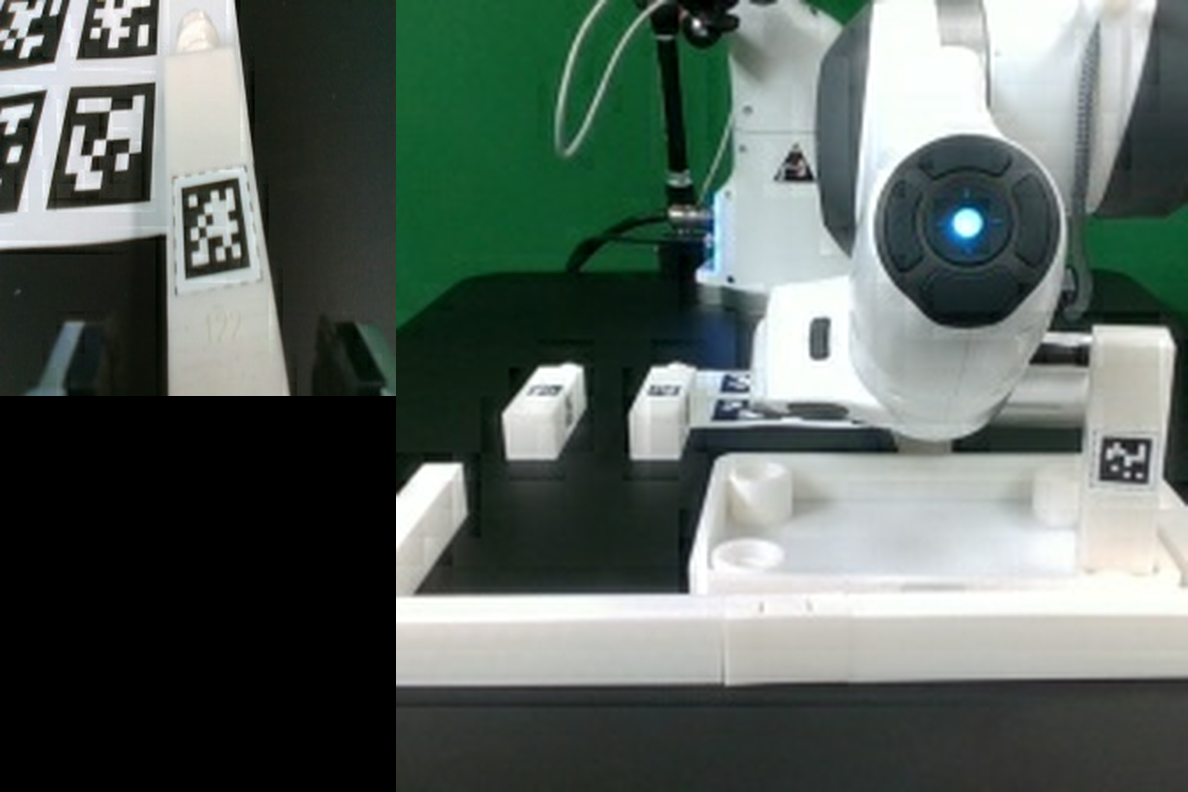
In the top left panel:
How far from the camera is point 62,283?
117mm

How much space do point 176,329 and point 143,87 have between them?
0.334 feet

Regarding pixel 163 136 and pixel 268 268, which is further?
pixel 163 136

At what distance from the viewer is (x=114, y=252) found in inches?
4.79

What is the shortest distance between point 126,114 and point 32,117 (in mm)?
51

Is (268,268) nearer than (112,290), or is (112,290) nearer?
(268,268)

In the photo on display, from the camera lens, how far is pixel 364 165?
135mm

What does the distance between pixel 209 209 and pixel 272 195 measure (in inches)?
1.90

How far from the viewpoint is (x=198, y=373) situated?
73 millimetres

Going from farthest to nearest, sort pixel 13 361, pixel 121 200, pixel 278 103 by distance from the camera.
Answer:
pixel 278 103 > pixel 121 200 > pixel 13 361

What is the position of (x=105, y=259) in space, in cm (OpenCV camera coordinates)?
(-4.1, 1.6, 12.0)

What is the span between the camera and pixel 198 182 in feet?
0.318

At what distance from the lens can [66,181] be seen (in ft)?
0.446

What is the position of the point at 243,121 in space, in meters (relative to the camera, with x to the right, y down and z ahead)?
(0.016, -0.016, 0.107)

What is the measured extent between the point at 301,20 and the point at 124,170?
0.123m

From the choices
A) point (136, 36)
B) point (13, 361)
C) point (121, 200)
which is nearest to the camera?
point (13, 361)

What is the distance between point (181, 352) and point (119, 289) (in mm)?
49

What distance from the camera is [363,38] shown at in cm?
17.0

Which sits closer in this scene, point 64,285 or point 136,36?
point 64,285

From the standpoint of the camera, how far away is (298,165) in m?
0.136

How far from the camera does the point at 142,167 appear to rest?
0.452 ft

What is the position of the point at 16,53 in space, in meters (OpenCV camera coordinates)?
(-0.115, -0.049, 0.174)

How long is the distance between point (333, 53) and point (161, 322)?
0.132 m
